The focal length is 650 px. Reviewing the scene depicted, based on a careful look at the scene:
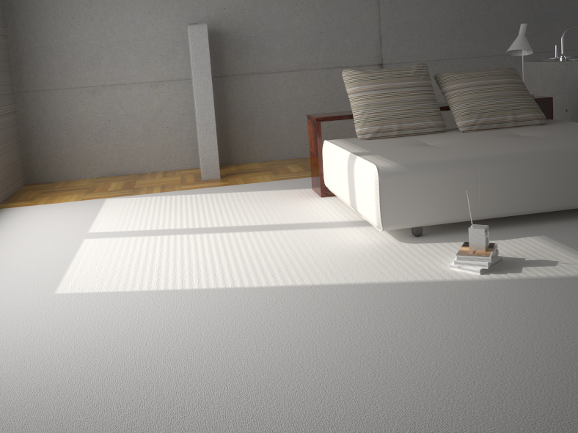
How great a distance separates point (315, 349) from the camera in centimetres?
287

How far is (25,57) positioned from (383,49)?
430cm

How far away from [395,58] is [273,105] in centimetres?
166

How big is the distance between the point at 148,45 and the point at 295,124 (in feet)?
6.66

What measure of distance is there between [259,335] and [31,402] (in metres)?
0.98

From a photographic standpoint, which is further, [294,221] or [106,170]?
[106,170]

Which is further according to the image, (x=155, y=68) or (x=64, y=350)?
(x=155, y=68)

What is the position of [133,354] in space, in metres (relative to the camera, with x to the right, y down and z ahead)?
(-0.68, 0.60, 2.94)

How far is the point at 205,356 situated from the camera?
2872 mm

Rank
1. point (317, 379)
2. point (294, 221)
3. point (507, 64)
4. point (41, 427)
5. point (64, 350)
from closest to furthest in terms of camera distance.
point (41, 427) → point (317, 379) → point (64, 350) → point (294, 221) → point (507, 64)

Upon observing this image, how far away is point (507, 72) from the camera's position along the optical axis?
5.74m

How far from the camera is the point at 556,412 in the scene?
2277mm

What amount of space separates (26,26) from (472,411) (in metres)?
6.76

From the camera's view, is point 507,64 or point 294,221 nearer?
point 294,221

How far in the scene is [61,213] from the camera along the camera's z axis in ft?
19.4

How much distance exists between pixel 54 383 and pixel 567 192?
3400 mm

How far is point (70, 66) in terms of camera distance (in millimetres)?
7425

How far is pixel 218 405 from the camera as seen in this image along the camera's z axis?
8.11 ft

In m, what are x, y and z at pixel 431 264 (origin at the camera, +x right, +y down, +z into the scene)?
(0.83, 0.28, 3.82)

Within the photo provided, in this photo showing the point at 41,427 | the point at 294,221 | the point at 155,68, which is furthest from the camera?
the point at 155,68

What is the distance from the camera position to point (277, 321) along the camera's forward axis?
125 inches

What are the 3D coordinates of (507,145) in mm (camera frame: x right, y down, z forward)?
(1554, -507, 4606)

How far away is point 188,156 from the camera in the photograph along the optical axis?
7895 millimetres
